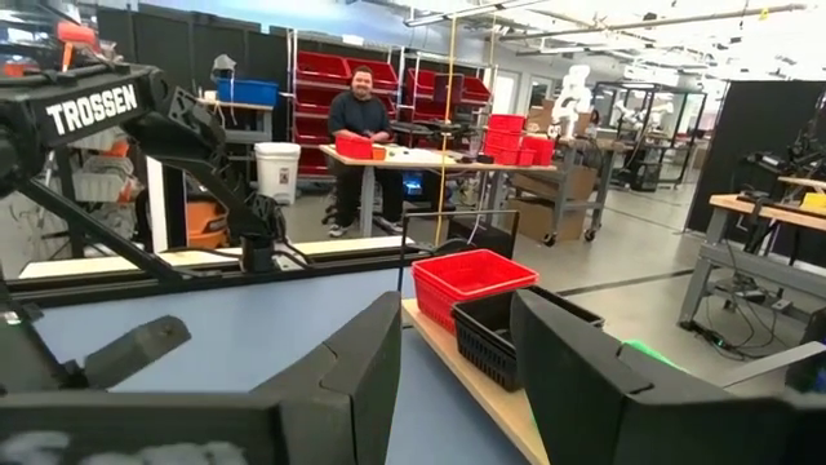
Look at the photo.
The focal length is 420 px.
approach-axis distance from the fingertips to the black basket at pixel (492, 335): 26.6 cm
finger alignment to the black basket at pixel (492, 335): 6.7 cm to the right and 18.8 cm down
